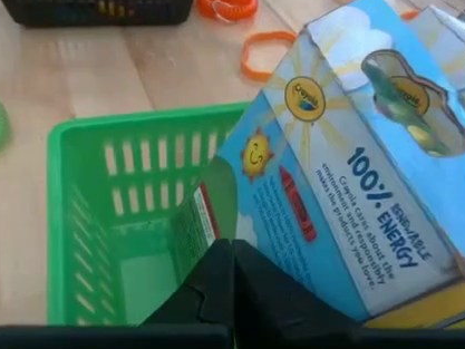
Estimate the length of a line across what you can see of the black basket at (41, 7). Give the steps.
True size ≈ 13.1 cm
Opposite edges: (6, 7), (191, 7)
Size in pixels = 191 - 6 = 185 px
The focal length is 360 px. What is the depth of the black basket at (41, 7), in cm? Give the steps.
Distance = focal length × true size / size in pixels = 360 × 13.1 / 185 = 25.5 cm
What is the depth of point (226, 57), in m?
0.265
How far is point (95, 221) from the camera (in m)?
0.150
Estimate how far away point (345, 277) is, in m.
0.073
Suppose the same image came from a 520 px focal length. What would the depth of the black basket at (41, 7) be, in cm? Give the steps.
Distance = focal length × true size / size in pixels = 520 × 13.1 / 185 = 36.8 cm
